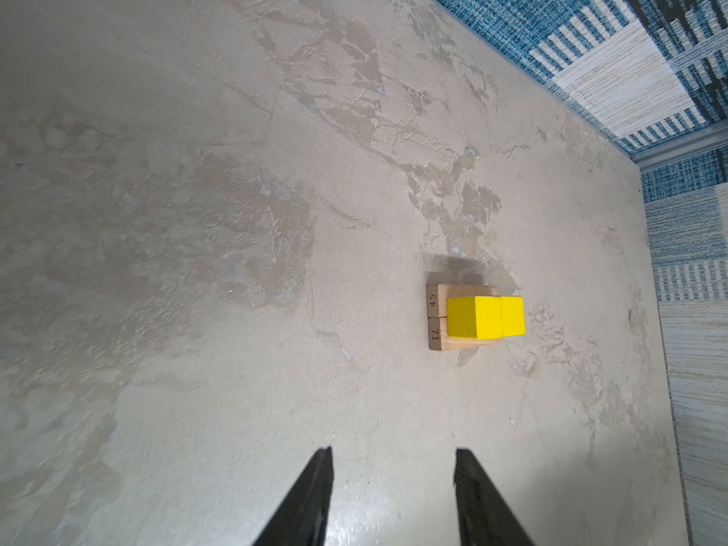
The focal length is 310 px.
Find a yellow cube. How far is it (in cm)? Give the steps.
Pixel: (477, 311)
Edges: (447, 318), (501, 318)
Apparent size = 501 − 447 = 54 px
True size ≈ 4.2 cm
Distance from the camera = focal length × true size / apparent size = 310 × 4.2 / 54 = 24.1 cm
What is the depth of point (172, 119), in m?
0.170
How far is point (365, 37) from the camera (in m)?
0.258
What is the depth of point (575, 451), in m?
0.354
